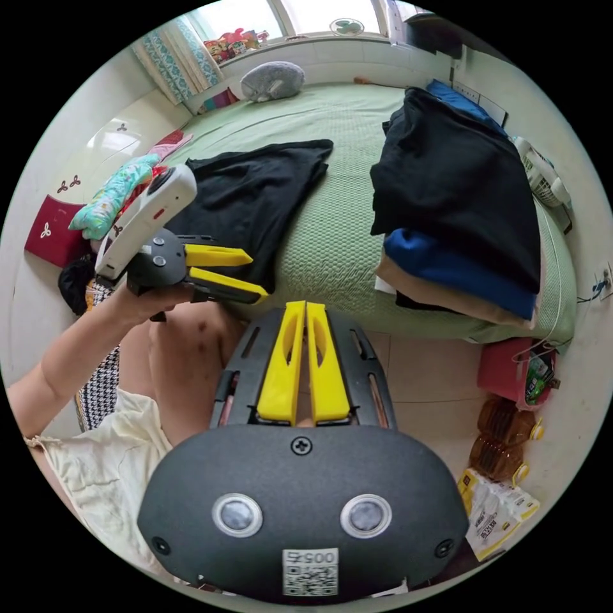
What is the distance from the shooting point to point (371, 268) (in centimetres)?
24.4

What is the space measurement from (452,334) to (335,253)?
0.245 metres

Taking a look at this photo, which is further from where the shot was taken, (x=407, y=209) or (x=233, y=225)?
(x=233, y=225)

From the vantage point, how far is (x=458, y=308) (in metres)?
0.152

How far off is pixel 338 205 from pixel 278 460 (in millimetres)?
321

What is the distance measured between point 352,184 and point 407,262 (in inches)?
9.09

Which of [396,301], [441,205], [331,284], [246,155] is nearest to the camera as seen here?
[441,205]

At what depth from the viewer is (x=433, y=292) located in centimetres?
15.2

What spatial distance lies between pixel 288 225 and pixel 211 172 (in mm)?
364

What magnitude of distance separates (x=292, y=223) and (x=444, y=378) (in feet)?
2.523

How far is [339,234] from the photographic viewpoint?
0.840 feet

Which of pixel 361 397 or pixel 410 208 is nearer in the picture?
pixel 361 397

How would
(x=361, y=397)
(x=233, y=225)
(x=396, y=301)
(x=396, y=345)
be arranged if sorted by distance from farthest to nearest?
1. (x=396, y=345)
2. (x=233, y=225)
3. (x=396, y=301)
4. (x=361, y=397)

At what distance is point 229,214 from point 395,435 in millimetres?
416

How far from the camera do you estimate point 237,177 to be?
0.354 metres

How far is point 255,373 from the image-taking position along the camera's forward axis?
0.237 feet

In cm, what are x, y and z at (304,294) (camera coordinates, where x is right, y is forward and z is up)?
(-0.4, 27.9, 2.5)

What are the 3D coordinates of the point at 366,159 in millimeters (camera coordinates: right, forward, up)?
(124, 281, 312)

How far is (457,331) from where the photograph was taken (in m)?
0.237

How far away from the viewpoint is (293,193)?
286mm

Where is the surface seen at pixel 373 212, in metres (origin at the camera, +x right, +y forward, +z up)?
(0.108, 0.254, 0.158)

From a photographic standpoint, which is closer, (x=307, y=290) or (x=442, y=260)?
(x=442, y=260)

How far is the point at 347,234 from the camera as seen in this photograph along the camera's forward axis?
25.3 centimetres
